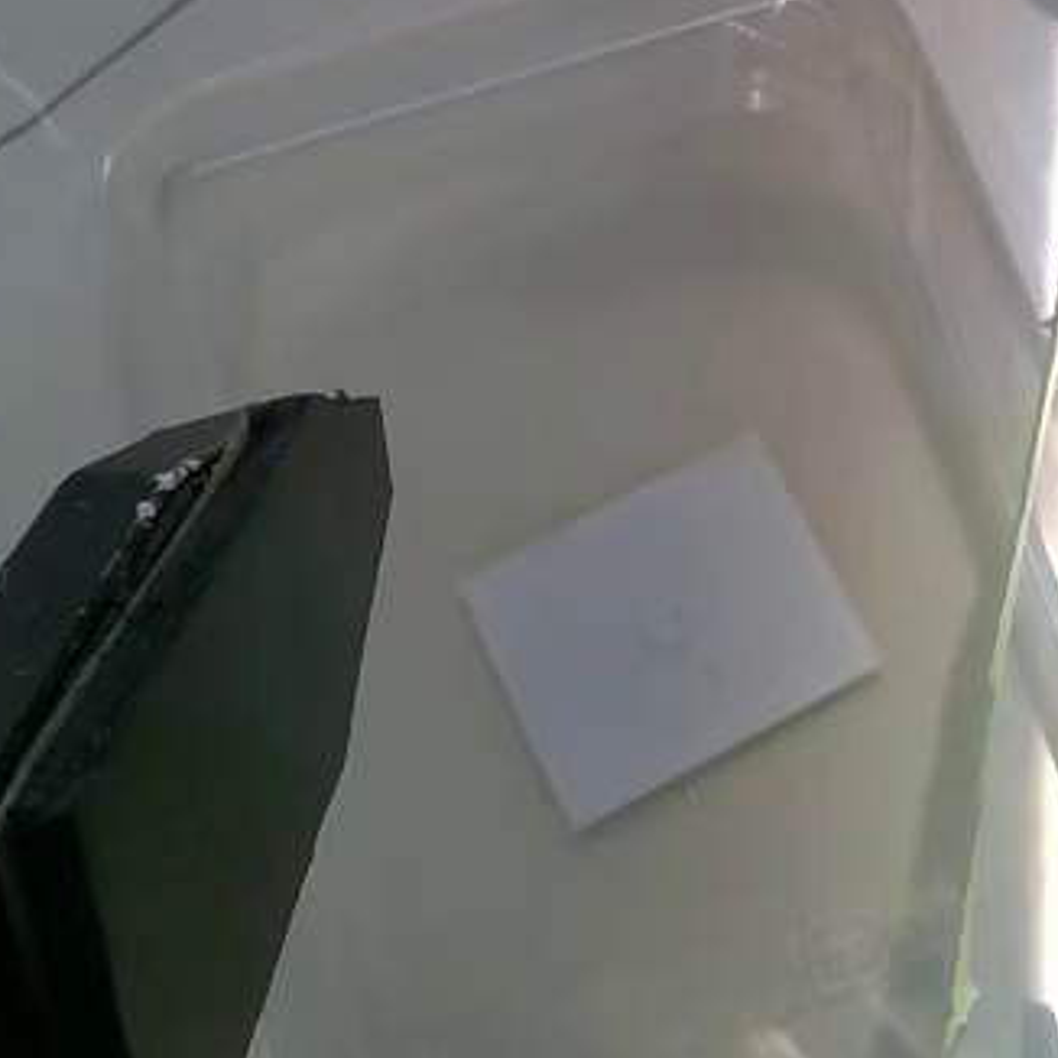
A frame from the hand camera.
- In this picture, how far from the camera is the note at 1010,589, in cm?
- Approx. 16.0 cm.
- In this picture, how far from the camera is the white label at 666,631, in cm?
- Approx. 15.8 cm.
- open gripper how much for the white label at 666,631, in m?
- Approx. 0.043 m.
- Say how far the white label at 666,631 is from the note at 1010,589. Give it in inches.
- Approx. 1.7 in.
